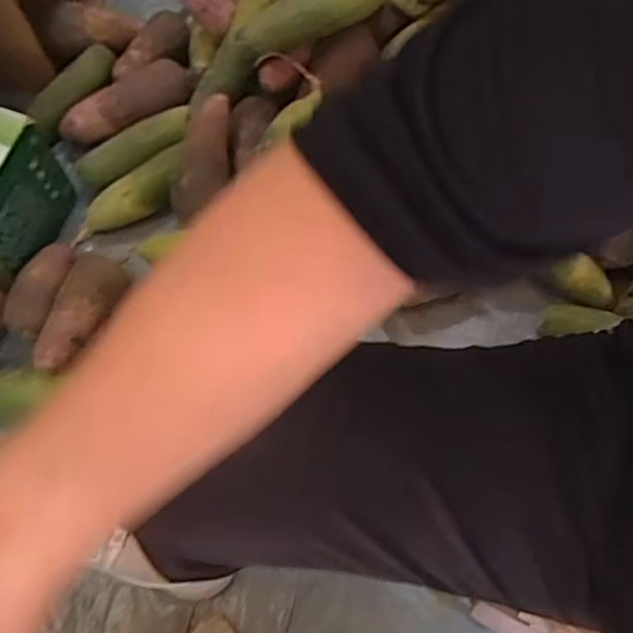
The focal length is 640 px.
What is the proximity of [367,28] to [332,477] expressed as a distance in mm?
723

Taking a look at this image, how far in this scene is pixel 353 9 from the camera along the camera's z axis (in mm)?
819

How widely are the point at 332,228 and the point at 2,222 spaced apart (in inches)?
26.37

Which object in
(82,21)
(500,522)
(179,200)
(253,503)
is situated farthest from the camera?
(82,21)

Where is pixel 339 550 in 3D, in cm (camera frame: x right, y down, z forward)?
(1.1, 11.8, 30.9)

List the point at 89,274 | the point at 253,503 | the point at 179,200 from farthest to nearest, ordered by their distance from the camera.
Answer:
the point at 179,200, the point at 89,274, the point at 253,503

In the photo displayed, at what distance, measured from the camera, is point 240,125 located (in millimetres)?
871

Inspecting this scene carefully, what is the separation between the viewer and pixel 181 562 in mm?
309

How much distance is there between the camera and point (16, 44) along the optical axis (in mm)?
925

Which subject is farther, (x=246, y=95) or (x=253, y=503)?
(x=246, y=95)

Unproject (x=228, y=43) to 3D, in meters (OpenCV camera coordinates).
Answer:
(-0.104, -0.332, 0.847)

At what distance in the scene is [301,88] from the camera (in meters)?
0.855

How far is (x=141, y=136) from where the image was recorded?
2.838 ft

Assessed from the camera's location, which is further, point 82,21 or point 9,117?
point 82,21

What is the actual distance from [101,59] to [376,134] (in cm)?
86.0

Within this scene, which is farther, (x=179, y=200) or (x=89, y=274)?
(x=179, y=200)

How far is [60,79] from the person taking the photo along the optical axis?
92.2 cm

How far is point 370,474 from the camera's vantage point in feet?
0.940

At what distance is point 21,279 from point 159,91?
31.0 cm

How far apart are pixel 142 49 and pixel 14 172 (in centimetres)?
29.9

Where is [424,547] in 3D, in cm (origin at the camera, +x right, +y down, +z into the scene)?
(5.6, 12.0, 31.4)

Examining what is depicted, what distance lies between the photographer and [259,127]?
0.858 m
